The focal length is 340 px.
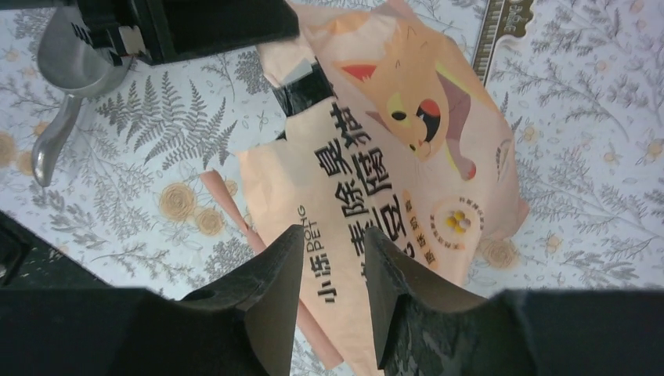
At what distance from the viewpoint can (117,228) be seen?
1.173 ft

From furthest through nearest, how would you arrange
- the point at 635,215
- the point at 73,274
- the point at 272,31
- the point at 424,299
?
the point at 73,274 → the point at 635,215 → the point at 272,31 → the point at 424,299

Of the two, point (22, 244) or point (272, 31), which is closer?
point (272, 31)

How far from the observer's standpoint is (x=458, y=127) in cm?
25.5

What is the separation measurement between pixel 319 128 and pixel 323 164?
0.071 ft

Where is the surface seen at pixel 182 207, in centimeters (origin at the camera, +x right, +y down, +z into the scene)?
(-15.9, 1.6, 35.3)

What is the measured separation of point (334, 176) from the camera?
20.4cm

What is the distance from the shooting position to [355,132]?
0.659ft

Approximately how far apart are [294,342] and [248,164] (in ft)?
0.666

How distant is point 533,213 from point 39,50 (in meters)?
0.512

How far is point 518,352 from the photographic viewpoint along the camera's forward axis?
0.102 feet

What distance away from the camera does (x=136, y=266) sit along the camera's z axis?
0.354 meters

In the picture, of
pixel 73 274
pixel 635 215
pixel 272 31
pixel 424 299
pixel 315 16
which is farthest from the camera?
pixel 73 274

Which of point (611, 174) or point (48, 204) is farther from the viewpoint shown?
point (48, 204)

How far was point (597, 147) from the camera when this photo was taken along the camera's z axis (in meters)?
0.325

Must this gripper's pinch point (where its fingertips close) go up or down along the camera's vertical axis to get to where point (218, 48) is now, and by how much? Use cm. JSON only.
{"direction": "up", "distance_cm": 8.5}

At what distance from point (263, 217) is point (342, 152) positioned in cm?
7.6

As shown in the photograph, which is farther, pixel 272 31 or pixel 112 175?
pixel 112 175

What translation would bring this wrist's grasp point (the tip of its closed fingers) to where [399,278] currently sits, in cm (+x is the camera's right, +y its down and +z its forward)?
(1.7, 0.4, -6.3)

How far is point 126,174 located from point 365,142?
28.7cm

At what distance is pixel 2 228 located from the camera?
0.363 metres

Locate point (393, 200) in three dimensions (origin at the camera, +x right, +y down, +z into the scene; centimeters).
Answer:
(3.6, 0.5, 21.3)

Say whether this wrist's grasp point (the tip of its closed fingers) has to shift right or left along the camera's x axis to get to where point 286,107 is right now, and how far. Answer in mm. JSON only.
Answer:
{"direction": "left", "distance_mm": 27}

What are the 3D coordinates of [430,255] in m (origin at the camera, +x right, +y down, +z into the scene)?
(0.062, 0.042, 0.221)

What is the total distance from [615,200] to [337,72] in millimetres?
301

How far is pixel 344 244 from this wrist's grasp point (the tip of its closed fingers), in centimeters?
6.4

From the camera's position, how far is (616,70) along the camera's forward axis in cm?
32.6
